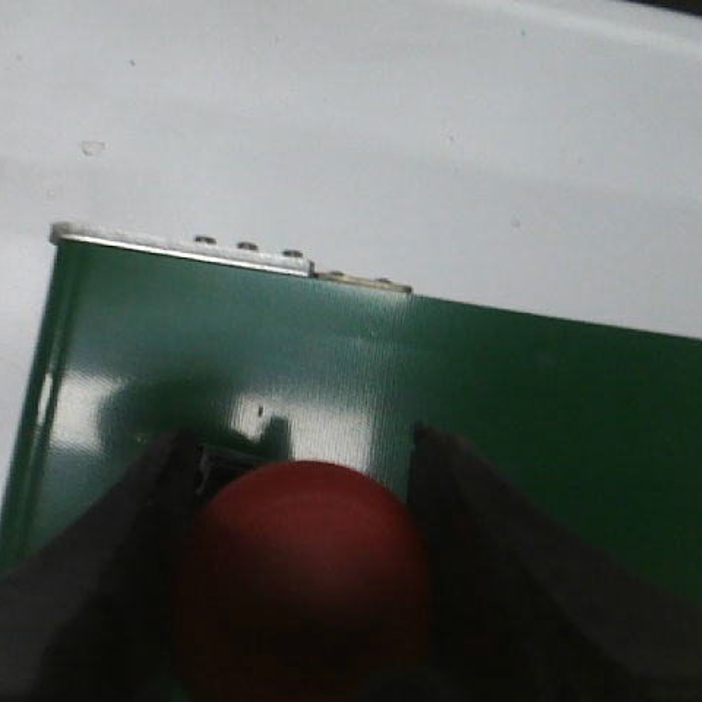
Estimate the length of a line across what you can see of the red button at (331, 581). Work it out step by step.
Physical span ≈ 3.7 cm
Edges: (173, 581), (427, 581)
Apparent span = 427 - 173 = 254 px
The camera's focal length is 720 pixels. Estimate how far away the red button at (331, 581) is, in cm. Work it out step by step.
Distance from the camera = focal length * physical span / apparent span = 720 * 3.7 / 254 = 10.5 cm
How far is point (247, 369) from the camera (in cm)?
21.7
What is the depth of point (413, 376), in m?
0.225
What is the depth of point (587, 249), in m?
0.314
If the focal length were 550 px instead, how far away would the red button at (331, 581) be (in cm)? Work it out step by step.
Distance from the camera = focal length * physical span / apparent span = 550 * 3.7 / 254 = 8.0 cm
